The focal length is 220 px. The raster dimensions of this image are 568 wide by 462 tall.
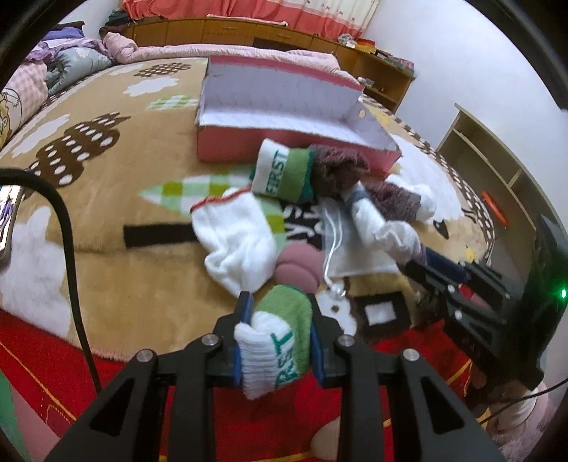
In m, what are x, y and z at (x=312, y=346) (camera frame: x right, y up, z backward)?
(0.016, -0.044, -0.085)

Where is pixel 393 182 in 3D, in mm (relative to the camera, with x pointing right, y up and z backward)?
(153, 79, -245)

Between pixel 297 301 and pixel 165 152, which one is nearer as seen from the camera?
pixel 297 301

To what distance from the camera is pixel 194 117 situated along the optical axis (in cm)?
27.1

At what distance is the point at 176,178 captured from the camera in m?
0.196

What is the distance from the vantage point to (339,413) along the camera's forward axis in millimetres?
133

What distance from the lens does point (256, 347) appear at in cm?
7.5

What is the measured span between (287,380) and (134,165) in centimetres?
24.5

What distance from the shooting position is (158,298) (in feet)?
0.479

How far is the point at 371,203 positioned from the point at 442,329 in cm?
18.4

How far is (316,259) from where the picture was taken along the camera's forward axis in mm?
165

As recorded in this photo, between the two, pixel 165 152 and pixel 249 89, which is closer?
pixel 165 152

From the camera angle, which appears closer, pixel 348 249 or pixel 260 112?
pixel 348 249

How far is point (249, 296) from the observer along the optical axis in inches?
4.36

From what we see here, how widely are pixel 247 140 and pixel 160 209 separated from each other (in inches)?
4.36

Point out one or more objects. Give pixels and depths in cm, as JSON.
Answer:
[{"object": "rolled green-and-white knitted sock", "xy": [273, 341], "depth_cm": 7.7}, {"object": "fuzzy maroon knitted roll", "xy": [337, 171], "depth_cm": 19.1}]

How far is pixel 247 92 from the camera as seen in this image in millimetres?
293

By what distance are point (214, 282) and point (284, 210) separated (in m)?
0.093
